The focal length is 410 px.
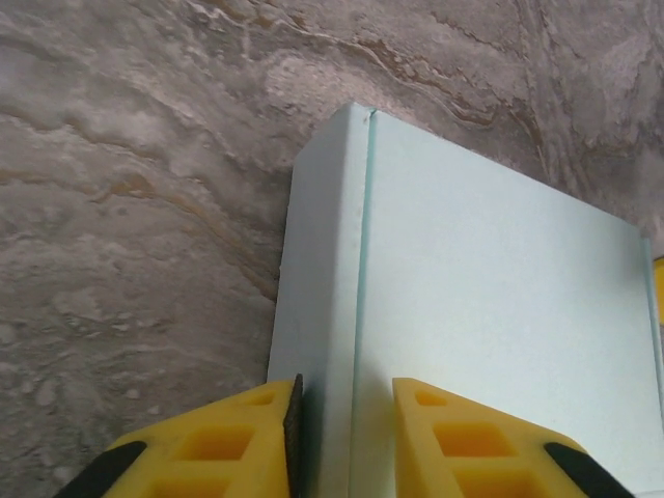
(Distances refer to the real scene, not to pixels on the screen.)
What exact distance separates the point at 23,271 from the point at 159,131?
2.02 inches

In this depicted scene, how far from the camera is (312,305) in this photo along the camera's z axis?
10.1 centimetres

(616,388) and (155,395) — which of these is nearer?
(155,395)

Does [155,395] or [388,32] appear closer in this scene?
[155,395]

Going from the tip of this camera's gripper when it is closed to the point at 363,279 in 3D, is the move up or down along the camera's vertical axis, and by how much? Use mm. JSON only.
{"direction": "up", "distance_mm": 28}

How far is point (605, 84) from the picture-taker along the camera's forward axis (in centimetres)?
29.3

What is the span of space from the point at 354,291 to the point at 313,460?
0.037m

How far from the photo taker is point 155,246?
0.368 ft

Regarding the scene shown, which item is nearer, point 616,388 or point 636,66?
point 616,388

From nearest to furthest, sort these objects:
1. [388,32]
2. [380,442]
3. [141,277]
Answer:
[380,442]
[141,277]
[388,32]

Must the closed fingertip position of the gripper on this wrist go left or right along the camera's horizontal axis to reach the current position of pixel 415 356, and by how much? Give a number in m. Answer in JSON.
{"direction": "right", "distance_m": 0.018}

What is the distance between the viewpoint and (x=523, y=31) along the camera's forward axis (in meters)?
0.244

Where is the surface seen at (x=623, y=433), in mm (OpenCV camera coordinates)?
(98, 63, 138)

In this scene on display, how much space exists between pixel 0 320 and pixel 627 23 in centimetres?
45.4

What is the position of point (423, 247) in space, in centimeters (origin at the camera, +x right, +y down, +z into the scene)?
(2.3, -0.1, 10.9)

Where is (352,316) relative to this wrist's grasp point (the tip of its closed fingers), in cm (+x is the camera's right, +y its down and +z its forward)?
(0.2, -2.0, 0.0)

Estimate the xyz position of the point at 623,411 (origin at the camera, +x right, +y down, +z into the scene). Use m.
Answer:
(0.100, 0.056, 0.140)

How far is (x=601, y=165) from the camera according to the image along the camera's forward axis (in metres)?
0.264

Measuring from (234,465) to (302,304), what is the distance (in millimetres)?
53

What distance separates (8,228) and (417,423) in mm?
102

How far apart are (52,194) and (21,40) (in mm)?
42

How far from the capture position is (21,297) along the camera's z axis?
9.5 centimetres

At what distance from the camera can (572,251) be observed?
0.468 ft

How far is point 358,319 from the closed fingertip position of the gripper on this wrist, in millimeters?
19

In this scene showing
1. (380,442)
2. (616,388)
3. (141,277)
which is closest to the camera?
(380,442)

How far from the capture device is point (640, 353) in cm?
15.3

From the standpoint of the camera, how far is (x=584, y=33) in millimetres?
290
